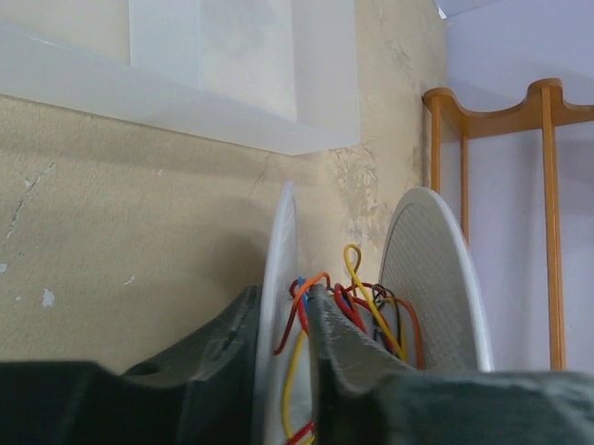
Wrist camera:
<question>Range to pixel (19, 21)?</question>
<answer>6.5 inches from the camera.</answer>
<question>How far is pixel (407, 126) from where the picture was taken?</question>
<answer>The depth is 20.9 inches.</answer>
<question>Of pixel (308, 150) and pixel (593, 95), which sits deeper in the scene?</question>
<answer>Pixel (593, 95) lies farther out.</answer>
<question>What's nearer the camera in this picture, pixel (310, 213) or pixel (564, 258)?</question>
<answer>Pixel (310, 213) is in front.</answer>
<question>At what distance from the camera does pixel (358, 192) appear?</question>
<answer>About 16.0 inches from the camera.</answer>
